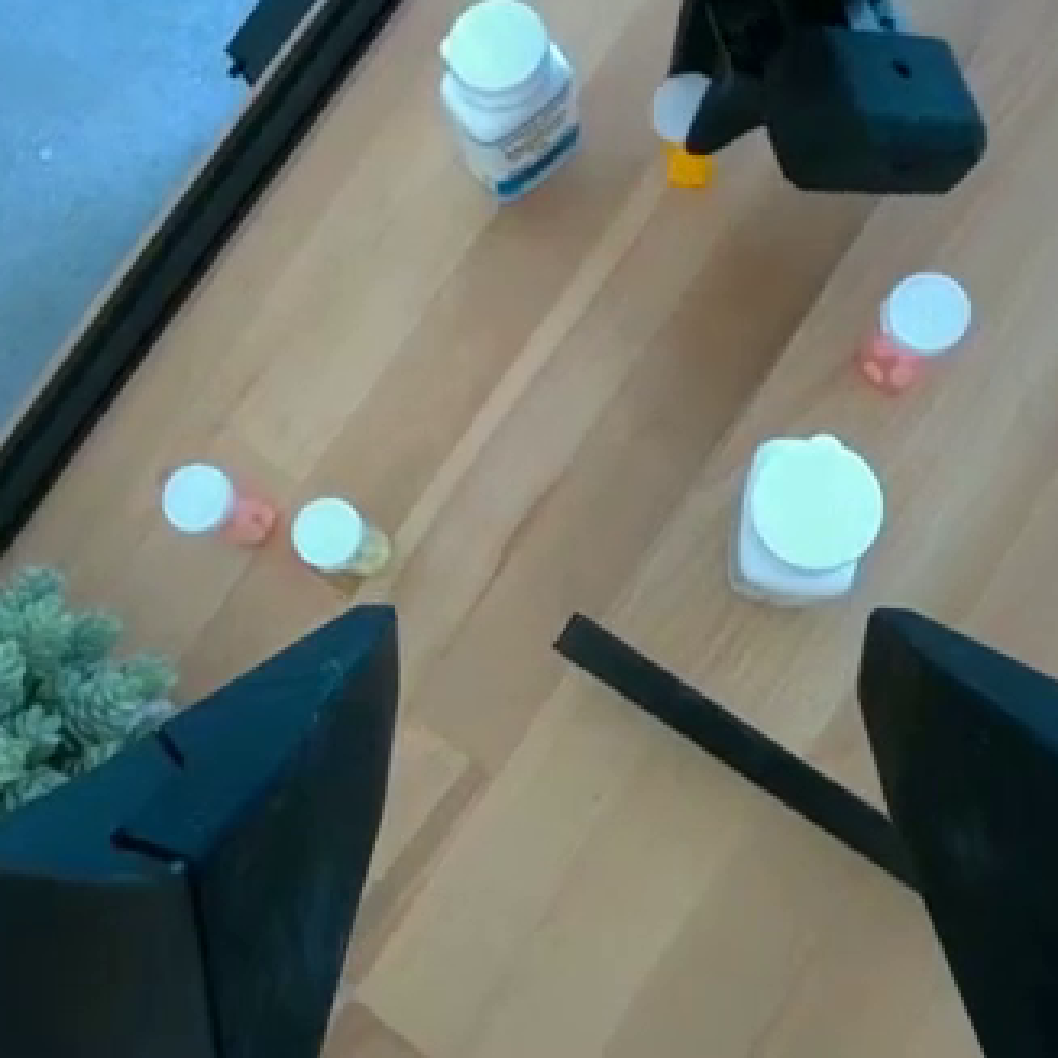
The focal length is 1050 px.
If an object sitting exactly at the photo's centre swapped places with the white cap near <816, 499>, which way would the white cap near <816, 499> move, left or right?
Left.
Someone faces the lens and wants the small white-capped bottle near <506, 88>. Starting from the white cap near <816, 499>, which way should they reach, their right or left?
Right.
